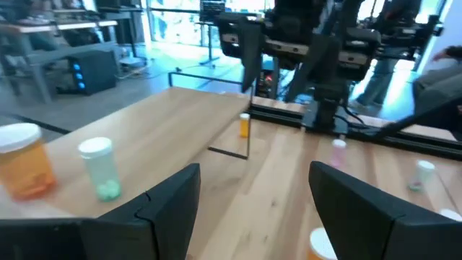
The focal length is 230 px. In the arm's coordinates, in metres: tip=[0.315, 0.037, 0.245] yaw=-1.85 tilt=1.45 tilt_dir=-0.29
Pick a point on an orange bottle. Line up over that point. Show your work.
Orange bottle: pixel (26, 172)
Spot straight below the gripper: below the picture
Error right in the picture ≈ -0.205 m
Error up in the picture ≈ 0.091 m
Picture right, in the arm's axes = (cos(yaw), sin(yaw)) = (cos(-1.85), sin(-1.85)) = (-0.276, -0.961)
Picture up, in the arm's axes = (-sin(yaw), cos(yaw)) = (0.961, -0.276)
Move = error right · picture right + error up · picture up = -0.205 · (-0.276, -0.961) + 0.091 · (0.961, -0.276) = (0.144, 0.172) m
New position = tip + move = (0.315, 0.037) + (0.144, 0.172) = (0.459, 0.209) m
Length of the move = √(0.144² + 0.172²) = 0.224 m
Already lined up (within 0.02 m)? 0.224 ≥ 0.02, so no
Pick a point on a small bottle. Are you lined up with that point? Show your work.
Small bottle: pixel (95, 148)
Spot straight below the gripper: below the picture
Error right in the picture ≈ -0.136 m
Error up in the picture ≈ 0.098 m
Picture right, in the arm's axes = (cos(yaw), sin(yaw)) = (cos(-1.85), sin(-1.85)) = (-0.276, -0.961)
Picture up, in the arm's axes = (-sin(yaw), cos(yaw)) = (0.961, -0.276)
Move = error right · picture right + error up · picture up = -0.136 · (-0.276, -0.961) + 0.098 · (0.961, -0.276) = (0.132, 0.104) m
New position = tip + move = (0.315, 0.037) + (0.132, 0.104) = (0.447, 0.141) m
Length of the move = √(0.132² + 0.104²) = 0.168 m
Lined up (within 0.02 m)? 0.168 ≥ 0.02, so no
